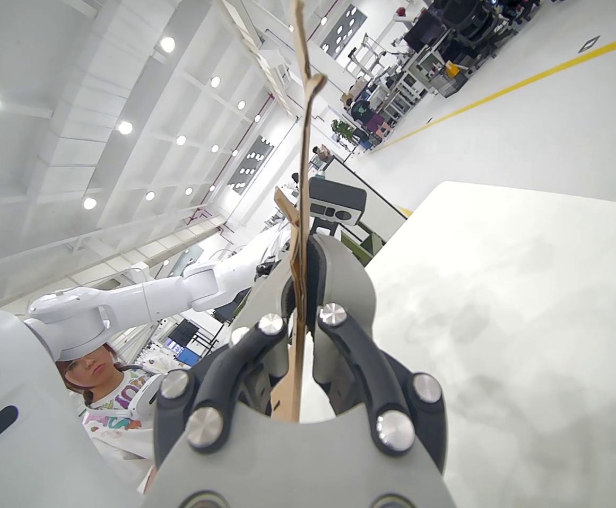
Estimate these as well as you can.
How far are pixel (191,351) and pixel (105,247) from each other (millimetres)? roughly 2913 millimetres
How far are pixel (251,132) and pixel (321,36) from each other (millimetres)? roughly 2735 millimetres
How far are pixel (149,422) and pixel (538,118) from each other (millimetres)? roughly 2376 millimetres
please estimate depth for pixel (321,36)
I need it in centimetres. roughly 530.5 centimetres
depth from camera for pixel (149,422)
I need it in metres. roughly 0.776 metres
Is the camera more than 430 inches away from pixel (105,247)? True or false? false
